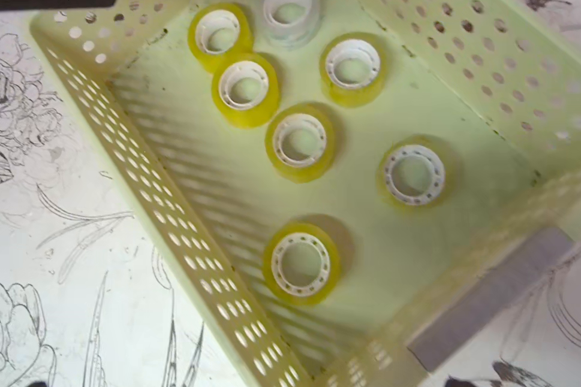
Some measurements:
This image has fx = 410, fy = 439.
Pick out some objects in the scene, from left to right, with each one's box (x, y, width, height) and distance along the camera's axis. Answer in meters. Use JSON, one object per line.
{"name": "yellow tape roll", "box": [188, 3, 66, 71], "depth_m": 0.318}
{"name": "yellow tape roll", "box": [212, 53, 68, 76], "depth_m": 0.307}
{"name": "yellow tape roll", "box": [263, 222, 79, 84], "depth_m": 0.270}
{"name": "yellow tape roll", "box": [266, 103, 72, 80], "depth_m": 0.289}
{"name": "yellow tape roll", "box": [320, 34, 66, 73], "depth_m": 0.294}
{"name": "yellow tape roll", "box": [376, 136, 75, 74], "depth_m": 0.267}

